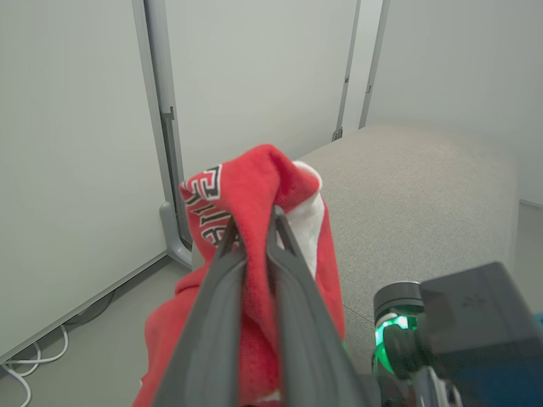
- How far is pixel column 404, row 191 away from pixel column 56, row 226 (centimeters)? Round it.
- About 75 centimeters.
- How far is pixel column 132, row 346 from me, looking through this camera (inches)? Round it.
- About 26 inches.
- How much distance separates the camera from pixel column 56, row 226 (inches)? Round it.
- About 22 inches.
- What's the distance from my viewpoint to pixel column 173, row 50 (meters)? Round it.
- About 0.64 meters.
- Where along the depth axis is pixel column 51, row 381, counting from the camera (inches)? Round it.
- About 23 inches.
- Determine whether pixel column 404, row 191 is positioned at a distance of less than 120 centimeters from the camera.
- Yes.
